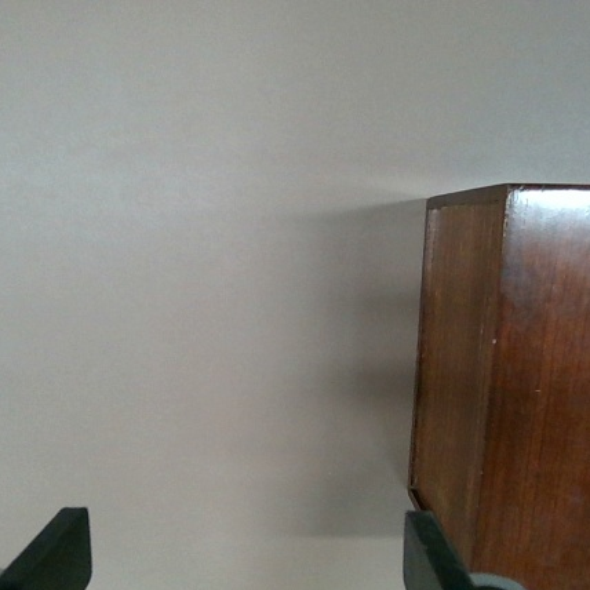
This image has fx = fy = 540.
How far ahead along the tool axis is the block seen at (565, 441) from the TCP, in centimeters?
Around 24.6 cm forward.
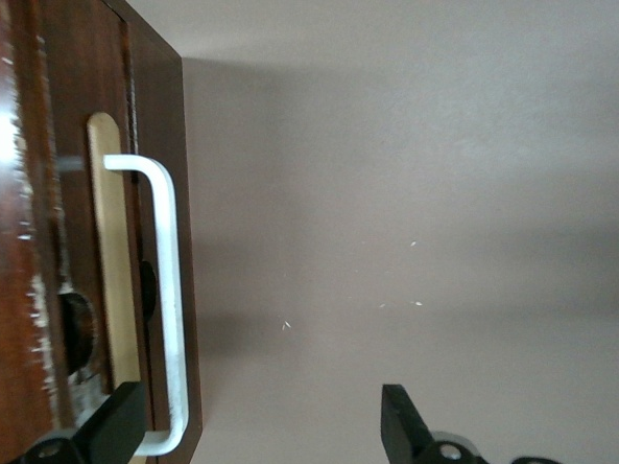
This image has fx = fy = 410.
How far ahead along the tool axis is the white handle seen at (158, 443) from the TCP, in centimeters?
Around 5.3 cm forward.
